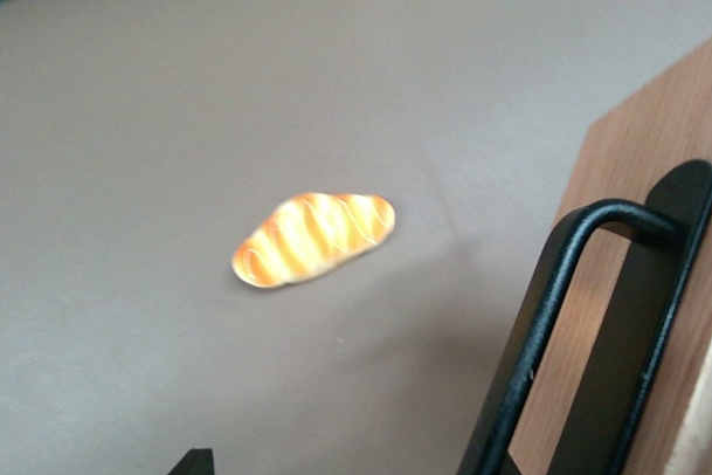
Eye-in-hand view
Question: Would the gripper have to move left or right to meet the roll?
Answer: From what I can see, left.

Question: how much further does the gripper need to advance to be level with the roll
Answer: Still 0.207m.

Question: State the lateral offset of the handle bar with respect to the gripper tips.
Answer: For the handle bar: 0.053m right.

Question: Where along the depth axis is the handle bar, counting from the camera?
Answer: It's 0.124m away.

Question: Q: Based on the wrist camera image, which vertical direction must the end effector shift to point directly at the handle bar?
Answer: Up from the camera's view.

